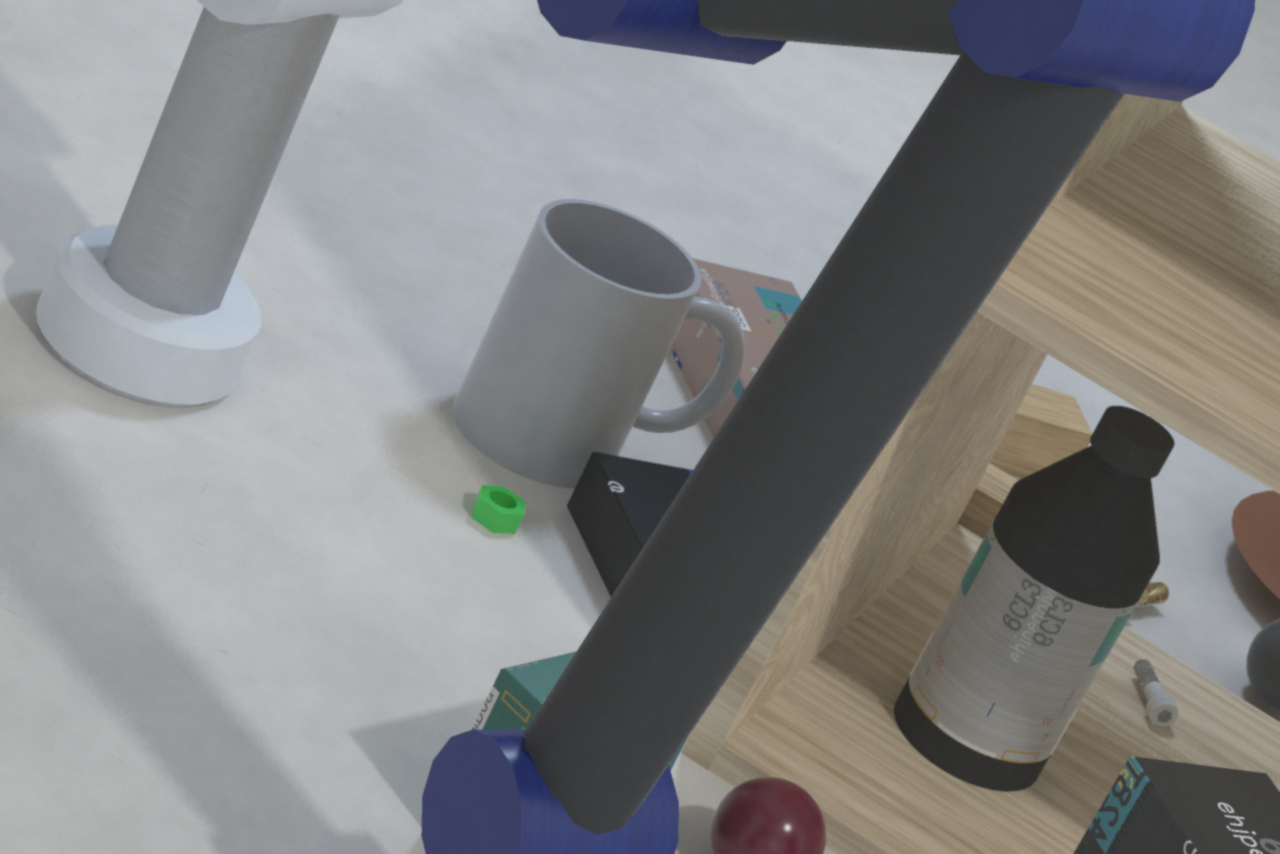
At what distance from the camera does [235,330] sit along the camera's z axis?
1.505m

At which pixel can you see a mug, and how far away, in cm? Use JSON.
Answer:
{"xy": [587, 344], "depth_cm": 154.3}

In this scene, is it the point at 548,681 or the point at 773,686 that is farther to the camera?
the point at 773,686

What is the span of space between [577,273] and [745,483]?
45.3cm

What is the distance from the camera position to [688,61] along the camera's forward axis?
2.036 metres

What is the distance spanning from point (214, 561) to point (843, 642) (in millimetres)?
275

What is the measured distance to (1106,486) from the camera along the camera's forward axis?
1.439 metres

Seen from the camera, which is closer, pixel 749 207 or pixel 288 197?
pixel 288 197

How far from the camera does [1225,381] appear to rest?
4.406 feet

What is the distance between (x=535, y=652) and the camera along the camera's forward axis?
1460 millimetres

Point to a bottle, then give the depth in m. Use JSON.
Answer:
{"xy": [1039, 609], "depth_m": 1.447}

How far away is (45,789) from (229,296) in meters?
0.321

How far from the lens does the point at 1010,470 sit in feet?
5.788

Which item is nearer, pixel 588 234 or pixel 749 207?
pixel 588 234

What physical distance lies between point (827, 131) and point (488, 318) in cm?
40.4

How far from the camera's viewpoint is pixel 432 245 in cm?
172.2

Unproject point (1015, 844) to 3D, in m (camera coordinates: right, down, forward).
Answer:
(0.147, 0.163, 1.460)

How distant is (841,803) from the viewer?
4.701 feet

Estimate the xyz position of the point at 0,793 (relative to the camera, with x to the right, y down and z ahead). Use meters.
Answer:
(-0.213, 0.122, 1.248)
